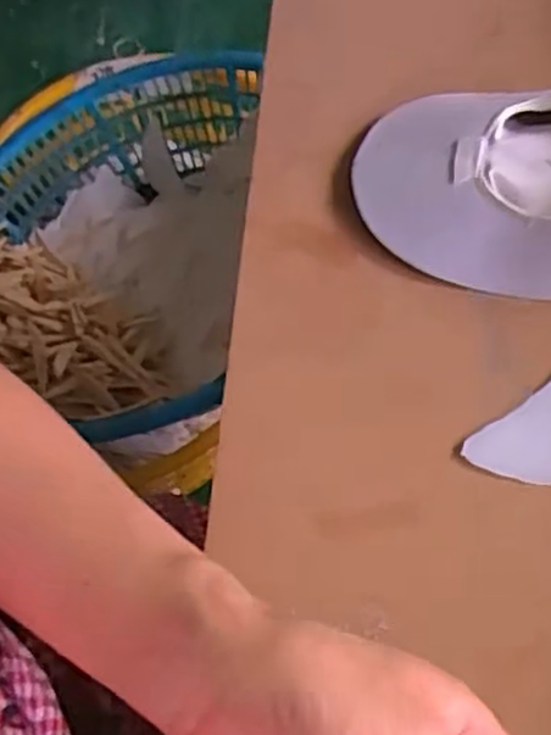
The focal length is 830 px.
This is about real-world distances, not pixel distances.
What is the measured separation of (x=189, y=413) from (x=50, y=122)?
0.60m

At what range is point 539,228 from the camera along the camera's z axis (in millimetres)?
373

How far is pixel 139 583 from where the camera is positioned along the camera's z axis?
257mm

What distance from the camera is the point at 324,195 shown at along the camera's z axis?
1.380 ft

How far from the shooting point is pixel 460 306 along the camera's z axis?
15.26 inches

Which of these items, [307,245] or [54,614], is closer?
[54,614]

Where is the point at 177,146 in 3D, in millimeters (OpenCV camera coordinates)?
(-138, -319, 1233)

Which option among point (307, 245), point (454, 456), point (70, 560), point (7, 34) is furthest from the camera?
point (7, 34)

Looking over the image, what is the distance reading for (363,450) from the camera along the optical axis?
35.9 cm

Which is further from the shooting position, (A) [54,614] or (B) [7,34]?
(B) [7,34]

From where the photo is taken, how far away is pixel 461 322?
38.3 centimetres

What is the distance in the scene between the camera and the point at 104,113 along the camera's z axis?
4.004 feet

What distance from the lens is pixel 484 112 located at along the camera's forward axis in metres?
0.41

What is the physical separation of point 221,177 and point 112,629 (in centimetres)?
96.0

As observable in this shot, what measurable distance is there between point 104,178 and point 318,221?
0.86m

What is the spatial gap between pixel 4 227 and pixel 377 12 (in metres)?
0.78

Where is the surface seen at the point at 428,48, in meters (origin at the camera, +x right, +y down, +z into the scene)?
(0.085, -0.175, 0.457)

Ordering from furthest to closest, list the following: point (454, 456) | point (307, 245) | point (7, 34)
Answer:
point (7, 34) > point (307, 245) > point (454, 456)

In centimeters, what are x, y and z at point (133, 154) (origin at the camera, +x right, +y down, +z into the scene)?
(-19.9, -30.4, 122.2)

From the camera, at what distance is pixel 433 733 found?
0.752 feet

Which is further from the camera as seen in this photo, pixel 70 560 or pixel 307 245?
pixel 307 245

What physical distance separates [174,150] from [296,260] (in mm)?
877

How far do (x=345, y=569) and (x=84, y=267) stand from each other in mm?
848
